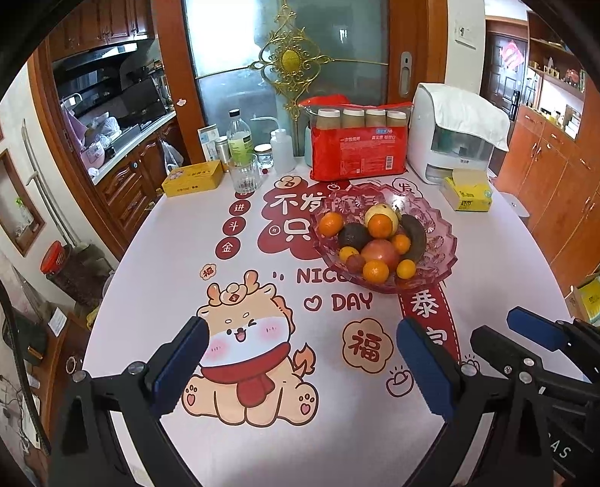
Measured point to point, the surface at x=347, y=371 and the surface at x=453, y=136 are 62.2 centimeters apart.
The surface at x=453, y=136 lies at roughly 48.5 centimeters from the camera.
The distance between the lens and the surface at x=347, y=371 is 29.6 centimeters.
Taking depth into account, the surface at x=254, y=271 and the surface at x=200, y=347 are 33.6 centimeters apart.
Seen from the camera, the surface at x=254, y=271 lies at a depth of 43.2 centimeters.
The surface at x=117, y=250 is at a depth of 111.0 centimeters.
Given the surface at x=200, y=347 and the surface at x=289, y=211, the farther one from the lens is the surface at x=289, y=211.
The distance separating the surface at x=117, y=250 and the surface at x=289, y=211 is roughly 122.8 centimeters.
